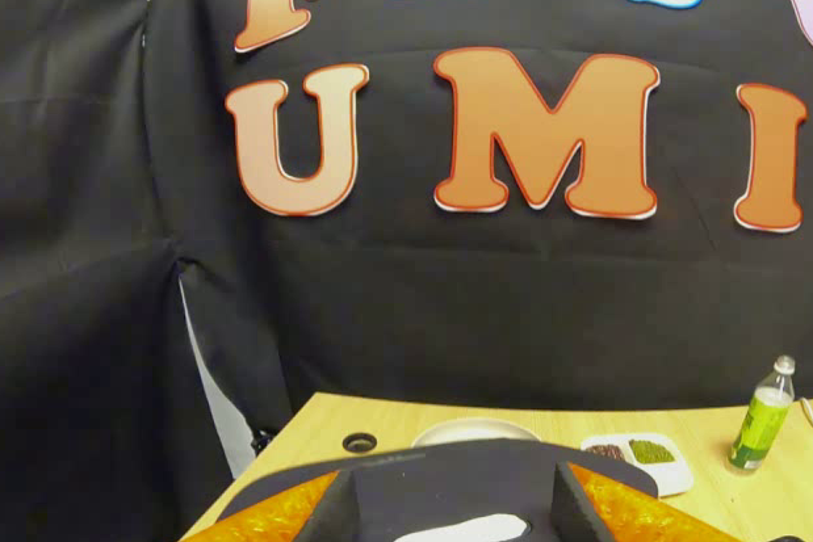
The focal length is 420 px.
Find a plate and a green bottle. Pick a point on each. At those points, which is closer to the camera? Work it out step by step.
Plate: pixel (473, 428), depth ≈ 64.6 cm
Green bottle: pixel (770, 402), depth ≈ 43.3 cm
Compare the depths: 43.3 < 64.6
Closer to the camera: green bottle
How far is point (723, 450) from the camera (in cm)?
53.7
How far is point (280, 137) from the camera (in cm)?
70.8
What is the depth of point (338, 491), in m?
0.13
